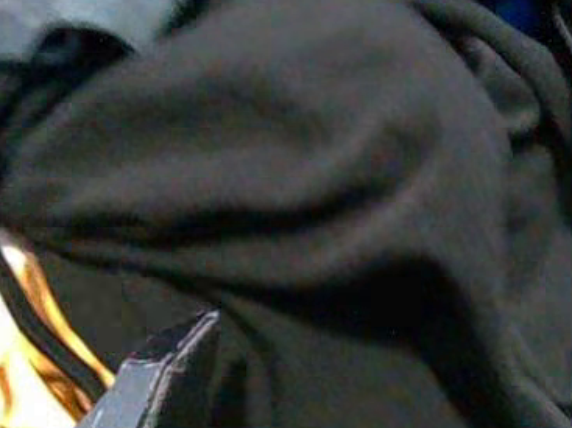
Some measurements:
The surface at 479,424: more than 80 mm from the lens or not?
yes
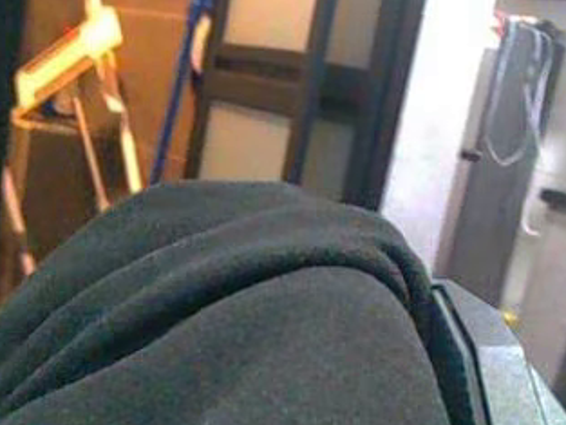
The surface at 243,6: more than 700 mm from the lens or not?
yes
